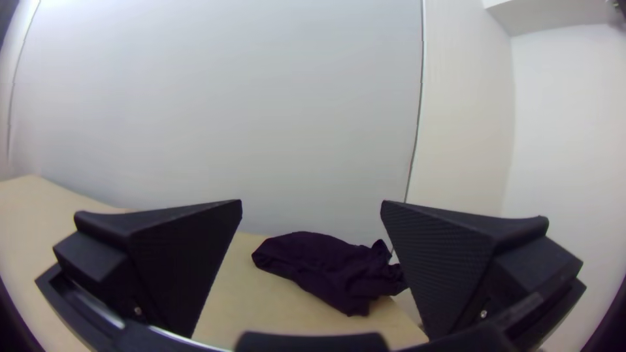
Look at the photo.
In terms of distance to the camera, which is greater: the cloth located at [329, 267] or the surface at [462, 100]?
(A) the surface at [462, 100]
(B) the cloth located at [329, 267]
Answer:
A
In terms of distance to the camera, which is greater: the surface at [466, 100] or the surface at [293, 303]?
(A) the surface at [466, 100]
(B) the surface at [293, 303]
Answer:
A
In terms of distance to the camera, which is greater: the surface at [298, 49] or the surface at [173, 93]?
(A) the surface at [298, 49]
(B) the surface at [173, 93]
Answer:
A
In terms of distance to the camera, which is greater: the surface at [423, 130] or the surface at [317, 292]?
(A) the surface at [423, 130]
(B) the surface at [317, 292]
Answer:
A
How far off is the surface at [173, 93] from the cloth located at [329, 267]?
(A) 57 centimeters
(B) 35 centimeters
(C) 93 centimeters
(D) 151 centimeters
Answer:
A
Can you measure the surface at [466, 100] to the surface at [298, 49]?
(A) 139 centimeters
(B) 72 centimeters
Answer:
B
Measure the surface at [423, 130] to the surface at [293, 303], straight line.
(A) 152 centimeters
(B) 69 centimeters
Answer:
B
